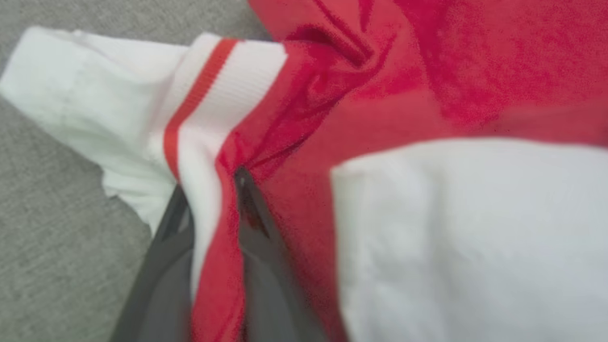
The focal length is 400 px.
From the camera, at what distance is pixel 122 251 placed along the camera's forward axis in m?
0.093

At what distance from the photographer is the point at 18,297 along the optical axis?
0.281ft

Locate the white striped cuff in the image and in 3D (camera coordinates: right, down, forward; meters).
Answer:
[97,92], at (-0.045, -0.017, 0.080)

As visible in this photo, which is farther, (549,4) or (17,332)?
(549,4)

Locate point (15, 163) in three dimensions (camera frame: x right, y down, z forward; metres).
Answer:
(-0.080, -0.002, 0.097)

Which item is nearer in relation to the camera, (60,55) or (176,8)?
(60,55)

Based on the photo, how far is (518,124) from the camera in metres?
0.101

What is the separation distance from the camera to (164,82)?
84 millimetres

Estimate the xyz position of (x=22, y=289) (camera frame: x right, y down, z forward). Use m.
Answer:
(-0.068, 0.030, 0.086)

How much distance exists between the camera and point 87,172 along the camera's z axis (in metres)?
0.099

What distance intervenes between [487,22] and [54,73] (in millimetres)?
107

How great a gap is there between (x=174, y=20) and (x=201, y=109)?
52mm

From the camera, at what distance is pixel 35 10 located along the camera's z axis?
0.118 m

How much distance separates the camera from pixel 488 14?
0.356ft

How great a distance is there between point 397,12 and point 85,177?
93mm

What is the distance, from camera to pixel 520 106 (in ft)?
0.340

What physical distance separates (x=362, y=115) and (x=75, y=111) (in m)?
0.065
